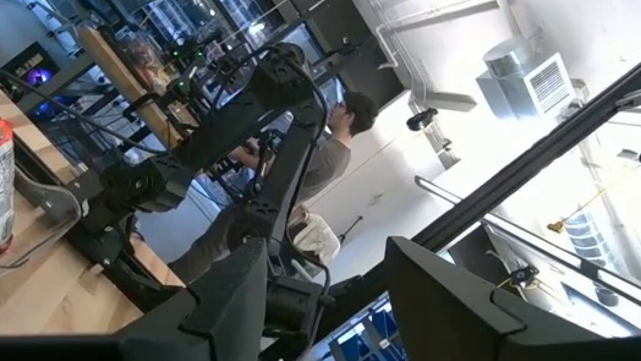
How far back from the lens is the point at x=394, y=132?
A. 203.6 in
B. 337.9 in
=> A
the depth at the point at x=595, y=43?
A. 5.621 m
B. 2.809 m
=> B
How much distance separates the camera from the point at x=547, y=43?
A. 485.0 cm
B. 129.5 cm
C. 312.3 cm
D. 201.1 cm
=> C
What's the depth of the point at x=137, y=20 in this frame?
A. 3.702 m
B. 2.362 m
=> A
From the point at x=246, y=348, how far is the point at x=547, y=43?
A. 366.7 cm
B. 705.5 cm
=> A
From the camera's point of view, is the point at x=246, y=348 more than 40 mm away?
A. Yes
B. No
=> A
